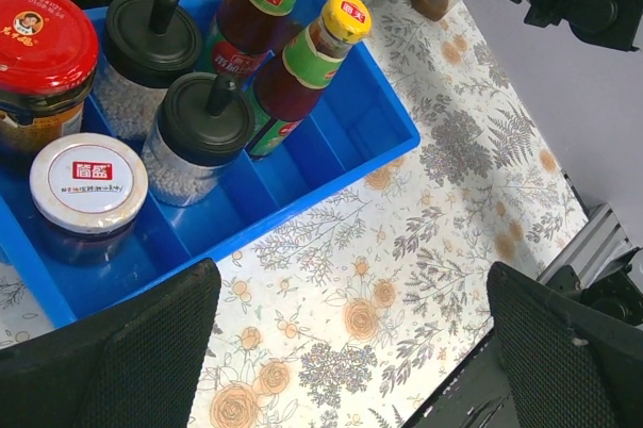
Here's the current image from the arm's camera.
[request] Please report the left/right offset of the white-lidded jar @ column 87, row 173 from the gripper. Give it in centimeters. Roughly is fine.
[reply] left: 16 centimeters
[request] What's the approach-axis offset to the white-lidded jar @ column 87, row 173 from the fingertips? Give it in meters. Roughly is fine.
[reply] 0.11 meters
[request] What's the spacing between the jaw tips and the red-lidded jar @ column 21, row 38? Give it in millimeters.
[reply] 219 millimeters
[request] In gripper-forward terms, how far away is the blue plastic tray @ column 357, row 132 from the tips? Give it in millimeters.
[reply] 309 millimeters
